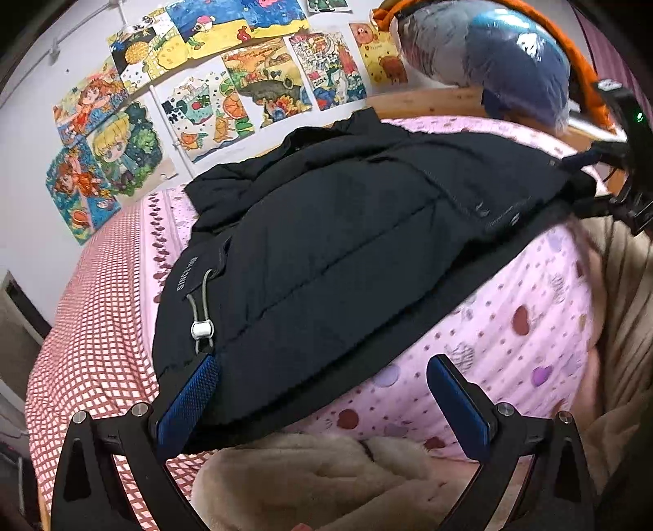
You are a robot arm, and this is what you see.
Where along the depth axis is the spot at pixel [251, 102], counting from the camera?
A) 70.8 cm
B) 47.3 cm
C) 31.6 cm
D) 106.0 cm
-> A
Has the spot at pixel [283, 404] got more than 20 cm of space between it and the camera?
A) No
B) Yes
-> A
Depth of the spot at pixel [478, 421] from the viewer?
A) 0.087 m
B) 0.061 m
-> B
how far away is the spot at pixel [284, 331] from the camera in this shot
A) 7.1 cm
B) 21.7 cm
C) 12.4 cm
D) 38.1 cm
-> C
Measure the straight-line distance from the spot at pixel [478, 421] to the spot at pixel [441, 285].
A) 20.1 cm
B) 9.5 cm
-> B
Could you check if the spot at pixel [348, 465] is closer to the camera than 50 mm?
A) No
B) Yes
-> A
